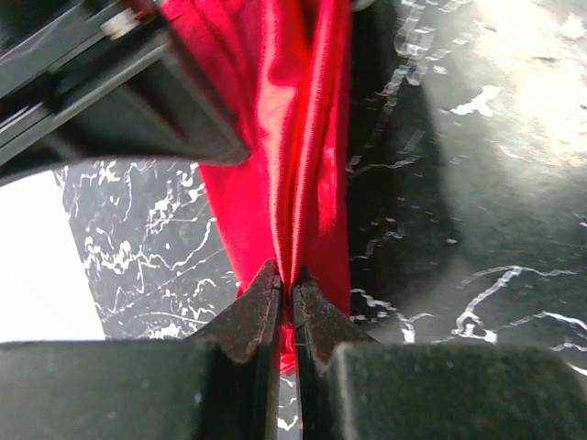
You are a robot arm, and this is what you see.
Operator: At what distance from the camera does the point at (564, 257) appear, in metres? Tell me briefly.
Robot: Measured from the camera, the point at (564, 257) is 0.134 m away.
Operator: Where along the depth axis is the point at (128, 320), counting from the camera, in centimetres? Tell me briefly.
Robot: In camera coordinates, the point at (128, 320) has a depth of 46.5 cm.
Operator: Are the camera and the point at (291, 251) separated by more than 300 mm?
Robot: No
